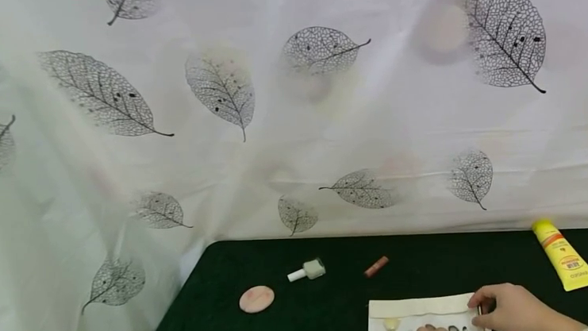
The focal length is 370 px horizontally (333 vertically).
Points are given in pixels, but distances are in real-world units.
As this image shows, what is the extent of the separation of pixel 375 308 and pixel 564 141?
42.4 cm

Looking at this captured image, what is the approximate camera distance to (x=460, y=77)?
1.647 feet

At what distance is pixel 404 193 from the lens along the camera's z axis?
0.640 m

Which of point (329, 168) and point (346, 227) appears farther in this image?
point (346, 227)

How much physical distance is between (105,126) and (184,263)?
13.37 inches

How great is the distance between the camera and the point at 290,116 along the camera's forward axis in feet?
1.976

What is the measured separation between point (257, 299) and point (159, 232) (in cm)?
24.8

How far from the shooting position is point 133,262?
2.188ft

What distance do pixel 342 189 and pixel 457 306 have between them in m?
0.291

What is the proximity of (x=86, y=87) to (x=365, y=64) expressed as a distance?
392mm

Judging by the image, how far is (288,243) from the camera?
2.585 feet

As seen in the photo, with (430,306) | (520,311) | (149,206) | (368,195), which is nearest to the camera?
(520,311)

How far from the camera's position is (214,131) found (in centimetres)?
67.4

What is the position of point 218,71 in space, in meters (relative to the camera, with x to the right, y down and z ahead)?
(-0.105, -0.150, 0.601)

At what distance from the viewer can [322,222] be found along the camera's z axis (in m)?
0.728

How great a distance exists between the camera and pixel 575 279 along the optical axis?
0.506 m

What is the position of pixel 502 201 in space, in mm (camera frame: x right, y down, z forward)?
(358, 66, 590)

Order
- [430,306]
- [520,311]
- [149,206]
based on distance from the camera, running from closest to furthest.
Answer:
[520,311], [430,306], [149,206]

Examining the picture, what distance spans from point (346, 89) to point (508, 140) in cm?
26.5

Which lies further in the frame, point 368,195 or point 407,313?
point 368,195

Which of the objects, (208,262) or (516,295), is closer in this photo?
(516,295)

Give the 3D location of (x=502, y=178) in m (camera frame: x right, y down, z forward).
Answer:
(0.344, 0.021, 0.571)

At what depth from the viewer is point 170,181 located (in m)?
0.719
